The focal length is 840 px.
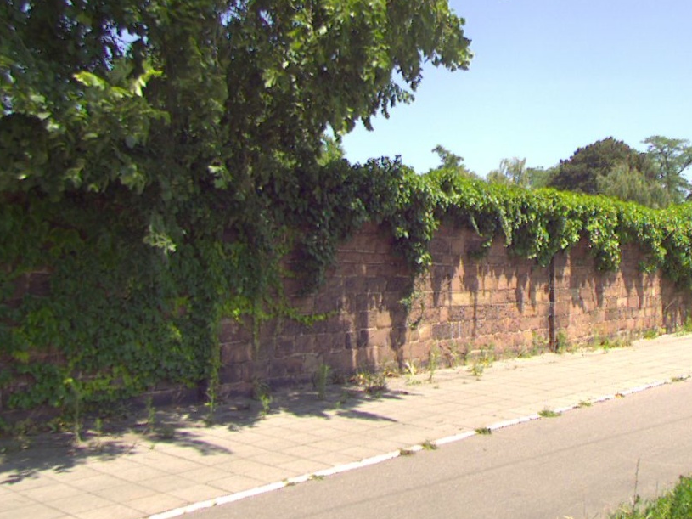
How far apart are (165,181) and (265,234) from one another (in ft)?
5.62

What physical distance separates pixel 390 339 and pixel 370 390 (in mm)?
1390

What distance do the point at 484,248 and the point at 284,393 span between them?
4051 mm

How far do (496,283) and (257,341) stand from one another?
4704 mm

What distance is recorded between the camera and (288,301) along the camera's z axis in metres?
8.80

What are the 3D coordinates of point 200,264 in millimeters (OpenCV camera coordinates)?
(-1336, 49, 7929)

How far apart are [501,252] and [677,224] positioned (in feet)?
19.2

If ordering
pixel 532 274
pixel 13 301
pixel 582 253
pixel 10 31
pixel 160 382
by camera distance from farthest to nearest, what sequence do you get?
pixel 582 253 > pixel 532 274 > pixel 160 382 > pixel 13 301 > pixel 10 31

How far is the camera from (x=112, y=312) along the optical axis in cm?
722

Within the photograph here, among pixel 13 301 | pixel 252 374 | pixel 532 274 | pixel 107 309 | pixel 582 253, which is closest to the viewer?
pixel 13 301

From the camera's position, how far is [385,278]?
1008 centimetres

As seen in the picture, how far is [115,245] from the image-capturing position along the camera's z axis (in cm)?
704

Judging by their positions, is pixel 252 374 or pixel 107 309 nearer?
pixel 107 309

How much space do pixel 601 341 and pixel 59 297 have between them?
10119 mm

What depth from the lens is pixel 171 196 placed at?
657 centimetres

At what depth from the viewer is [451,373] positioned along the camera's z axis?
34.0 feet

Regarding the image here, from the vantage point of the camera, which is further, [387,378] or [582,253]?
[582,253]

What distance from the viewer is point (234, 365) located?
812cm

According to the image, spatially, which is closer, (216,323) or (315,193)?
(216,323)

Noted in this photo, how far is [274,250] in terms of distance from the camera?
8.72 meters

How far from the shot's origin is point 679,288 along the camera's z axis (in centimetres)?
1712

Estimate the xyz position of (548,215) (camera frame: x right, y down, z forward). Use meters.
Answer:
(3.07, -0.64, 12.54)

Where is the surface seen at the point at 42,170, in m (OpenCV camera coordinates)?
(-1.86, -0.53, 5.32)
